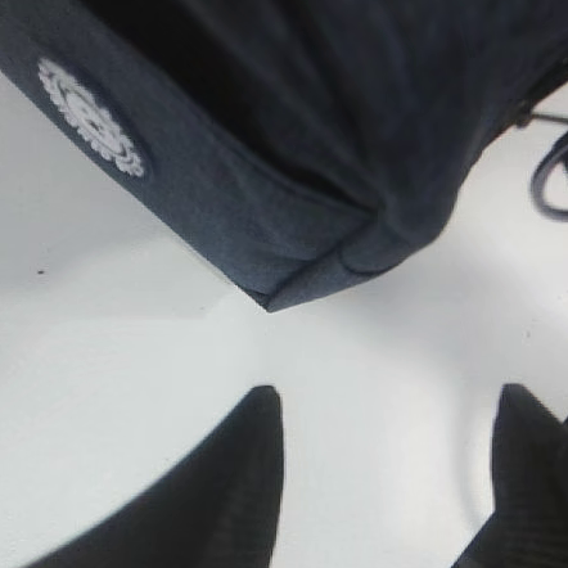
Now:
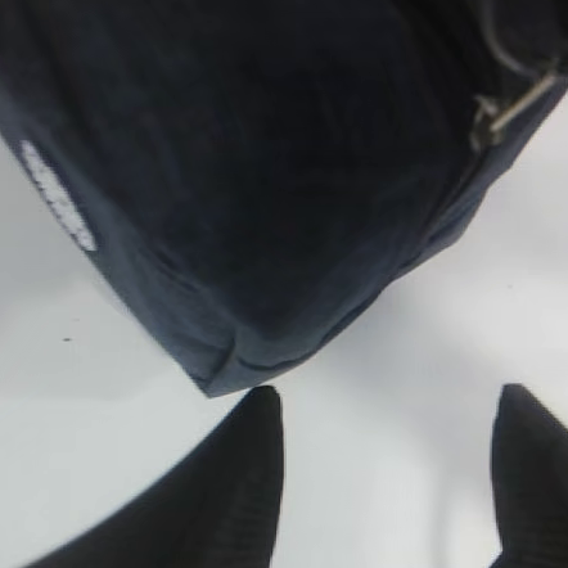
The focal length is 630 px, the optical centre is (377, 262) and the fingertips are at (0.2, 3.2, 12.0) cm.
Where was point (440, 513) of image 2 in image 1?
[462, 435]
